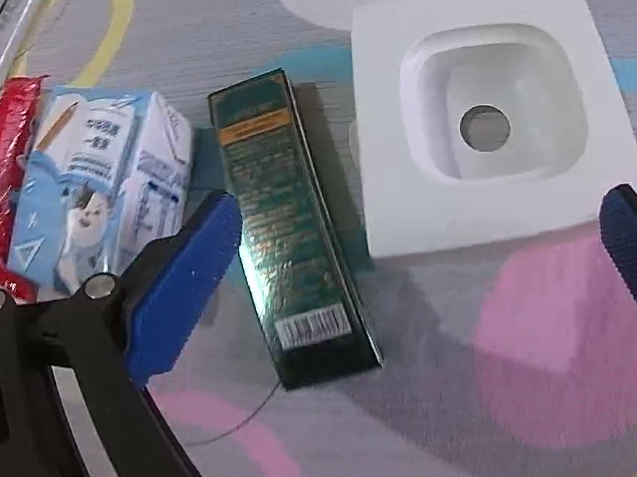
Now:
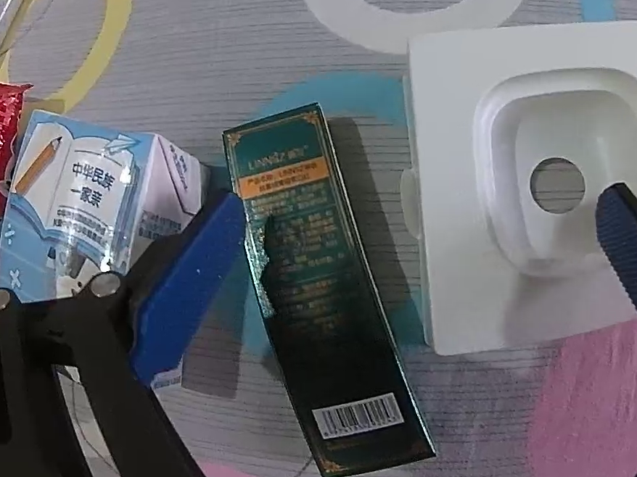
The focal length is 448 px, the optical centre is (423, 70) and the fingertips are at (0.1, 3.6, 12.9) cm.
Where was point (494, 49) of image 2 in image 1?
[419, 13]
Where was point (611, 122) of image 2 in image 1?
[529, 71]
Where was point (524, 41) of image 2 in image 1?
[445, 5]
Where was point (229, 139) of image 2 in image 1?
[213, 100]
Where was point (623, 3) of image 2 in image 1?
out of view
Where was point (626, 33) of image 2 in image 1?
out of view
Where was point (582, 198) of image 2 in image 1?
[507, 141]
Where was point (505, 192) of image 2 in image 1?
[434, 133]
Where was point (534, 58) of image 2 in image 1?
[453, 18]
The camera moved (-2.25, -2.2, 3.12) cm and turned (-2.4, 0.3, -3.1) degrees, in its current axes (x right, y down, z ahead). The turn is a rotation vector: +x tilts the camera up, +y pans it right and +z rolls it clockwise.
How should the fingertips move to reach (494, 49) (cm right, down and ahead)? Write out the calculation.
Match in image 1: (419, 13)
Lens distortion: small
Corrected for the turn = (419, 13) rotated by (2.4, -0.3, 3.1) degrees = (420, -6)
Disparity in x = 420 − 494 = -74 px
Pixels from centre = 420 − 423 = -3 px
Depth = (focal length × move right − pixels from centre × move ahead) ÷ disparity = (448 × (-2.25) − (-3) × 3.12) ÷ (-74) = (-1008 − (-9.36)) ÷ (-74) = -998.64 ÷ (-74) = 13.5 cm
Right of the camera = (x − centre x) × depth ÷ focal length = (494 − 423) × 13.5 ÷ 448 = 2.1 cm
Down from the camera = (y − centre y) × depth ÷ focal length = (49 − 70) × 13.5 ÷ 448 = -0.6 cm
Offset = (right, down, depth) − fingertips = (2.1, -0.6, 13.5) − (0.1, 3.6, 12.9) = (2.0, -4.2, 0.6) cm
Would closing now pinch that exact spot? no
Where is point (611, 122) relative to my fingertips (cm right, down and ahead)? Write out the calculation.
Match in image 1: (529, 71)
Lens distortion: too large to triangulate
Depth ≈ 14.1 cm
Right of the camera ≈ 6.4 cm
Down from the camera ≈ 1.8 cm
Offset = (right, down, depth) − fingertips = (6.4, 1.8, 14.1) − (0.1, 3.6, 12.9) = (6.3, -1.8, 1.2) cm
Would closing now pinch that exact spot? no
